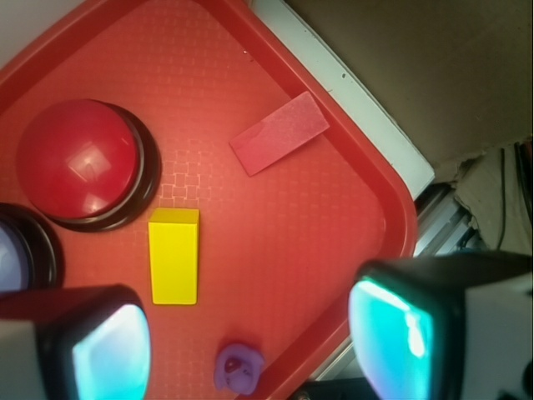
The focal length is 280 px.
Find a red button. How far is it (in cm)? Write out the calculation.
Position in the image: (78, 152)
Endpoints: (21, 187), (131, 132)
Size in pixels = sqrt((131 - 21)^2 + (187 - 132)^2) = 123 px
Real size: about 7.1 cm
Distance from the camera = focal length * real size / size in pixels = 280 * 7.1 / 123 = 16.2 cm
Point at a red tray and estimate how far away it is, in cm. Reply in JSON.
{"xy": [197, 68], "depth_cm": 20.5}
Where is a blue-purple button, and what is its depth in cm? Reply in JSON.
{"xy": [13, 258], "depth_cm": 14.8}
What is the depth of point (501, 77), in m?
0.15
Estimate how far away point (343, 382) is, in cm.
19.2
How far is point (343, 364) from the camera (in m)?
0.20
